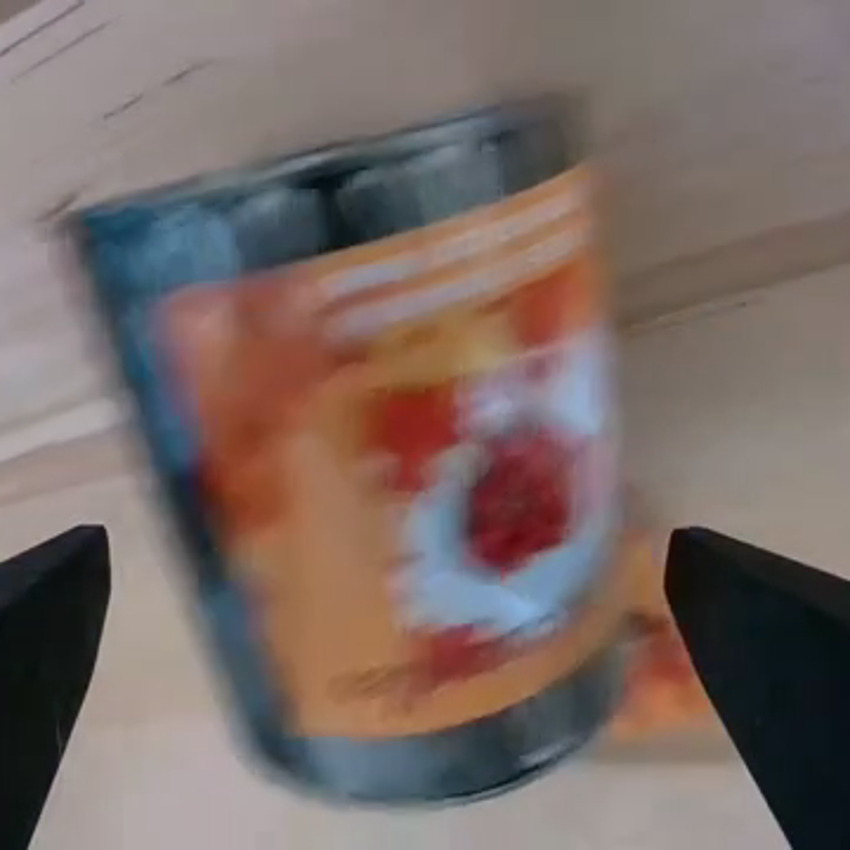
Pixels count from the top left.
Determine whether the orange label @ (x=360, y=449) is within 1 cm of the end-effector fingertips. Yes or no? no
